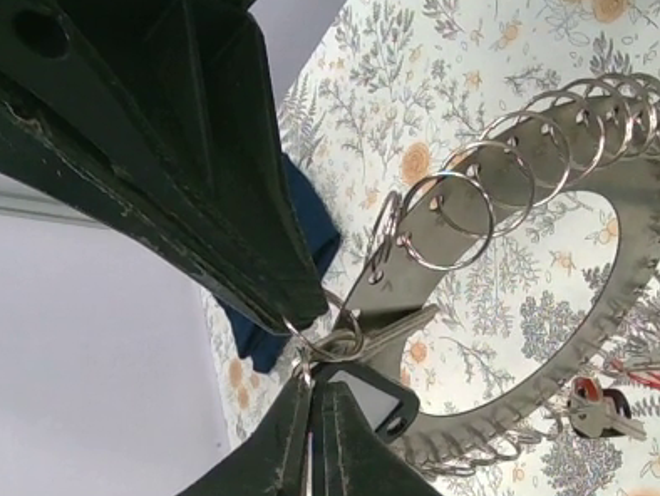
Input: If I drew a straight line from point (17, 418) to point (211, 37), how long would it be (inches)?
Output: 28.8 in.
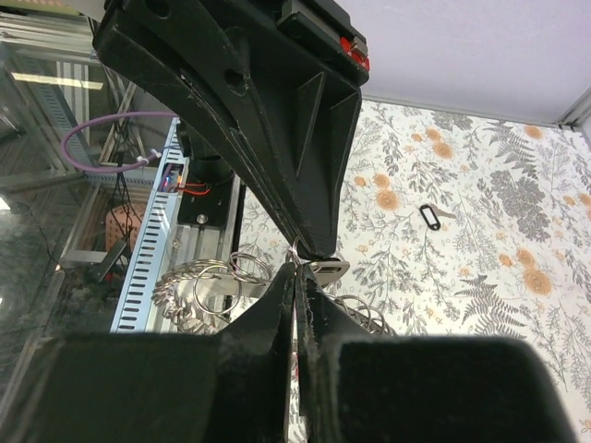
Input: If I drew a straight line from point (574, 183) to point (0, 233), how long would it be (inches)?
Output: 37.8 in.
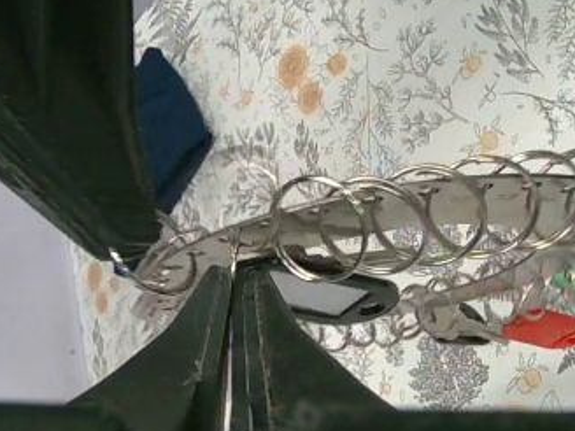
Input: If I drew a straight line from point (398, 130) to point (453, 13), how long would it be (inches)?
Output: 3.7 in.
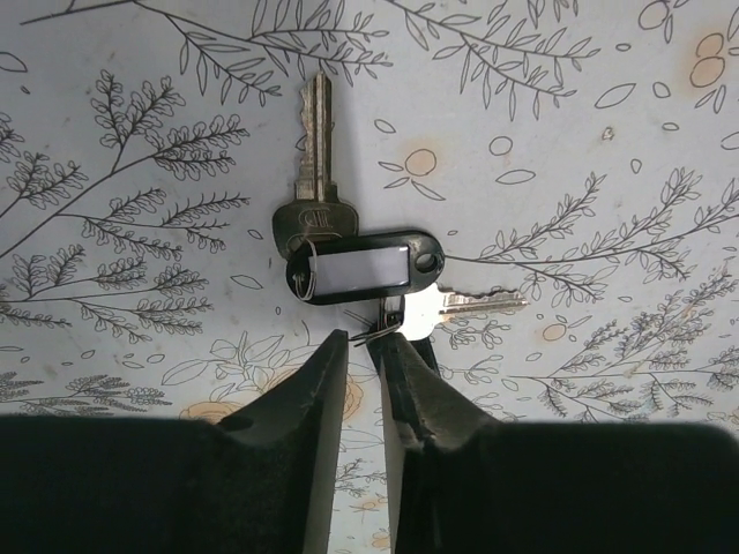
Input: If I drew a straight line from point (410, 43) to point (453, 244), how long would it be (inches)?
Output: 2.3 in.
